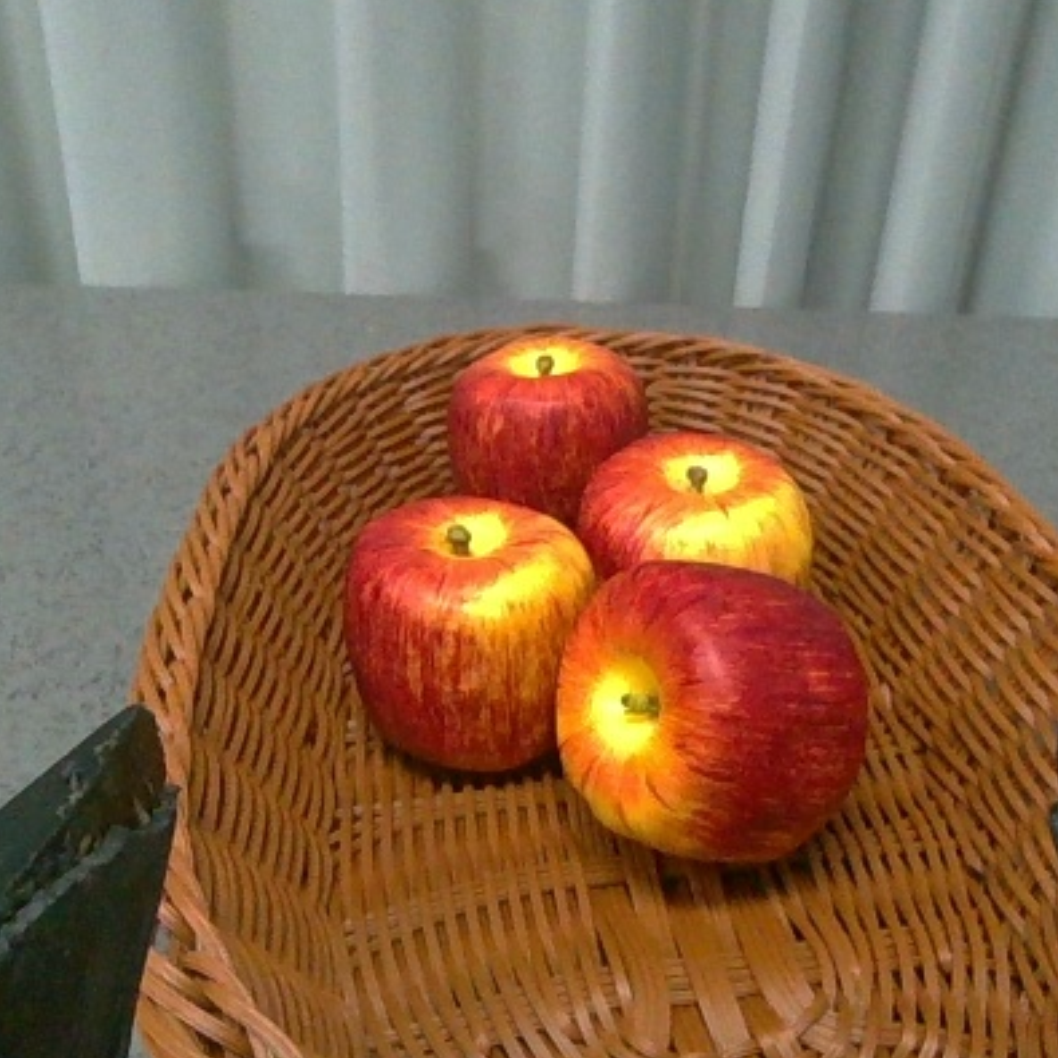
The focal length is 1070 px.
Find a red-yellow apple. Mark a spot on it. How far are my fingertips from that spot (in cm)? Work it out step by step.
Where the fingertips would meet: at (588, 718), depth ≈ 10.2 cm
Red-yellow apple: at (713, 703), depth ≈ 22.1 cm
Forward = object depth - fingertip depth = 22.1 - 10.2 = 11.9 cm
Right of the fingertips ≈ 3.6 cm
Down from the fingertips ≈ 2.2 cm
Total distance = √(forward² + right² + down²) = √(11.9² + 3.6² + 2.2²) = 12.6 cm
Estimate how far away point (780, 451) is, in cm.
38.9
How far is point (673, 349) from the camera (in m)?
0.41
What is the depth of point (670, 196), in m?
0.65
